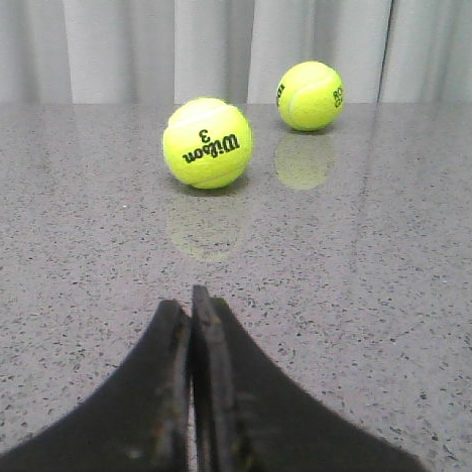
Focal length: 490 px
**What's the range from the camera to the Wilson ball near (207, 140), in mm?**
The Wilson ball near (207, 140) sits about 357mm away.

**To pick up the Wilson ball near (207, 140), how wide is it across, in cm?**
My estimate is 6.8cm.

